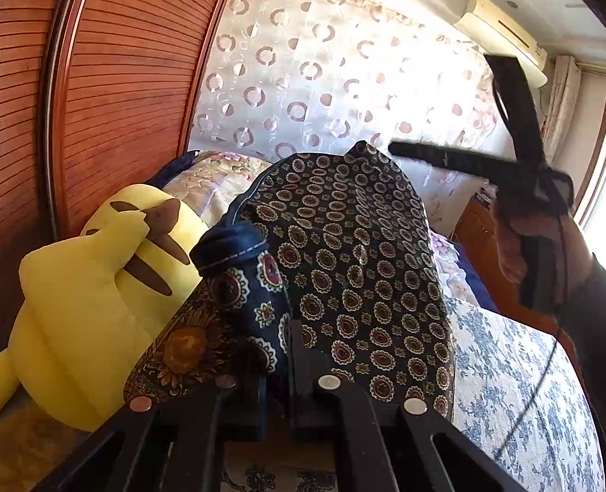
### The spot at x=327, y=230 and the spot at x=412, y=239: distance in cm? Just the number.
8.3

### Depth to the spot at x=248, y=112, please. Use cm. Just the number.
177.6

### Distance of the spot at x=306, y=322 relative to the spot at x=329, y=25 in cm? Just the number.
203.0

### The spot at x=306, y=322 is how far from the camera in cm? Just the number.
14.7

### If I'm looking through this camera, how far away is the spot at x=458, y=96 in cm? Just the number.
161.8

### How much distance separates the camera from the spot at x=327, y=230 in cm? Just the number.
20.2

